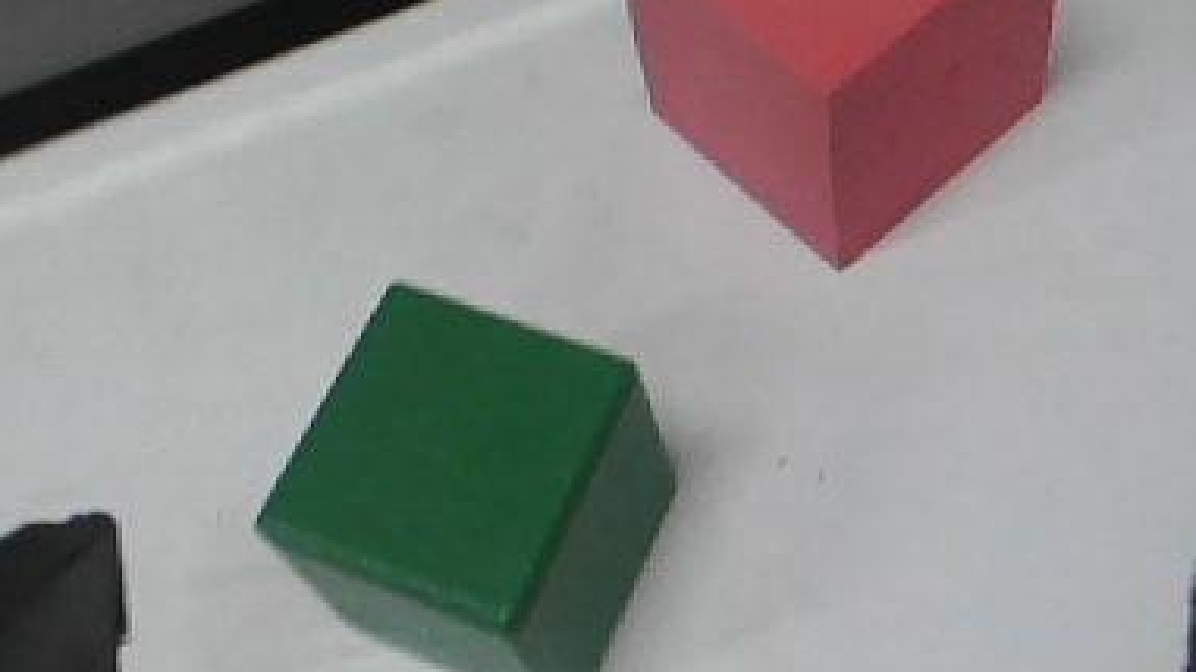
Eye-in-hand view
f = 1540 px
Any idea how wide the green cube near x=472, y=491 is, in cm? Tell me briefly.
The green cube near x=472, y=491 is approximately 6.5 centimetres in width.
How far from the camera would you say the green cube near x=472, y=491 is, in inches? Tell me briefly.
Along the camera's viewing axis, the green cube near x=472, y=491 is 9.7 inches out.
